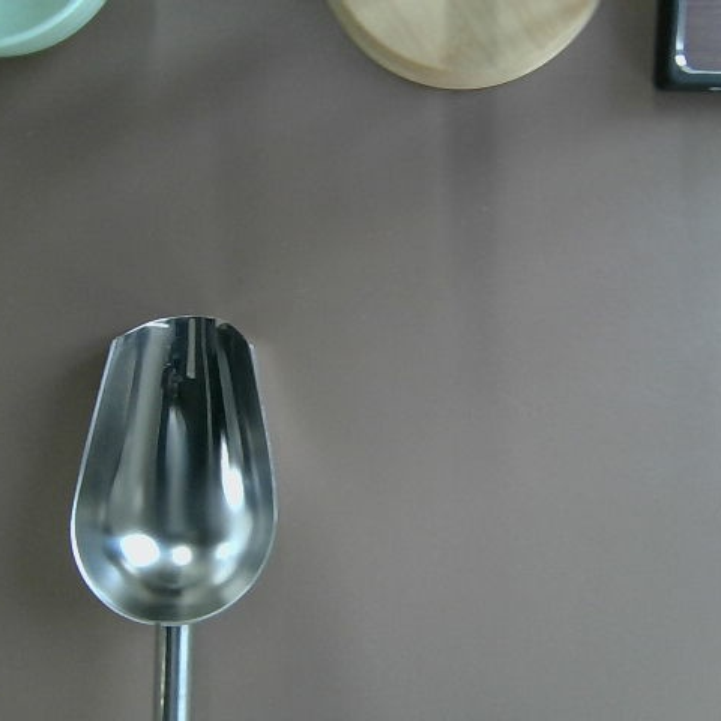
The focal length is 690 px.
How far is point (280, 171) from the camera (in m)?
0.38
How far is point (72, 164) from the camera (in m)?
0.38
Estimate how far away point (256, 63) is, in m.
0.38
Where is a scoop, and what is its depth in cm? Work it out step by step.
Pixel: (173, 511)
Opposite edges: (76, 496), (273, 538)
Apparent size = sqrt((273 - 76)**2 + (538 - 496)**2) = 201 px
True size ~ 10.4 cm
Distance from the camera = focal length * true size / apparent size = 690 * 10.4 / 201 = 35.7 cm
